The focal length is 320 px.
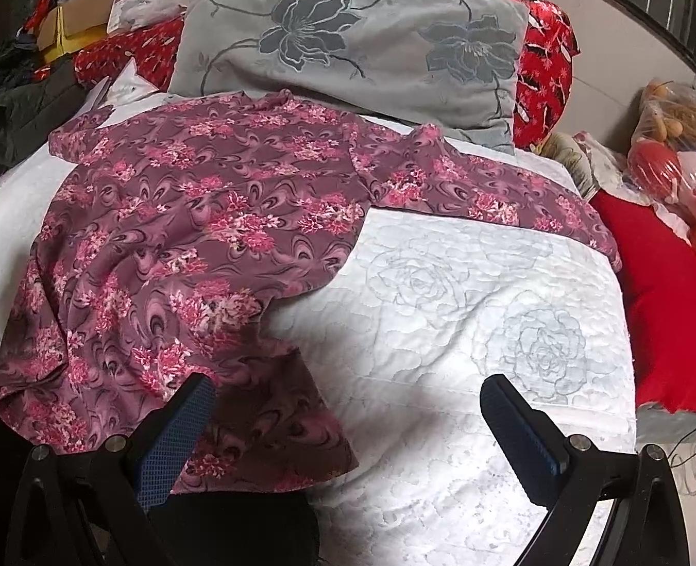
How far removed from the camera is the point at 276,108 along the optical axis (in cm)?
40.7

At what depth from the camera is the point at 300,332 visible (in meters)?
0.21

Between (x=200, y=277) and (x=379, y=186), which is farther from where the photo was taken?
(x=379, y=186)

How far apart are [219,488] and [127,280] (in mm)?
158

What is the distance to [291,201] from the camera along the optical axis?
11.31 inches

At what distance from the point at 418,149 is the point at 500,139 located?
180 millimetres

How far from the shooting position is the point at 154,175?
0.28 m

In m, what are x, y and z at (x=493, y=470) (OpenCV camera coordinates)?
(0.096, 0.124, 0.166)

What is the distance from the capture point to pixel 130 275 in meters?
0.20

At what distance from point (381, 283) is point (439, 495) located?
15.8 centimetres

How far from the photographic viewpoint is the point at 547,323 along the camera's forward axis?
224 millimetres

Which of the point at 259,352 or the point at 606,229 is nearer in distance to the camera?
the point at 259,352

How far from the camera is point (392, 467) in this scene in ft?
0.56

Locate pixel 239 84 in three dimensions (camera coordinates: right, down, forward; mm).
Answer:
(-186, -340, 444)

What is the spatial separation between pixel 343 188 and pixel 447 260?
4.99 inches

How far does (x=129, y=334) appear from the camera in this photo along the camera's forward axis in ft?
0.60

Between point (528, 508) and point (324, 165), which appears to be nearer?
point (528, 508)

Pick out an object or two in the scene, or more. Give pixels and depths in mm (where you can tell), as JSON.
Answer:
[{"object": "quilt", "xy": [468, 315], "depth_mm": 224}, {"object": "grey flowered pillow", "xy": [356, 44], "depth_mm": 383}, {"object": "red cushion", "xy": [675, 292]}]
